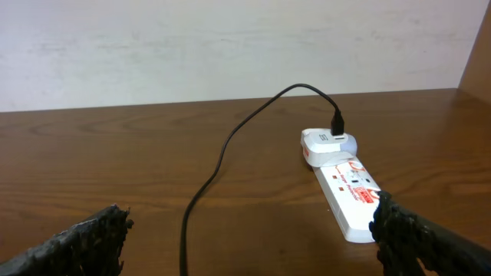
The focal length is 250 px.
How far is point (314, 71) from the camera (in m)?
0.60
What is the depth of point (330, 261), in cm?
25.0
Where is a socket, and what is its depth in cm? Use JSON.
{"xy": [349, 188], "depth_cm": 30.5}
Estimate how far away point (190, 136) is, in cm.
47.8
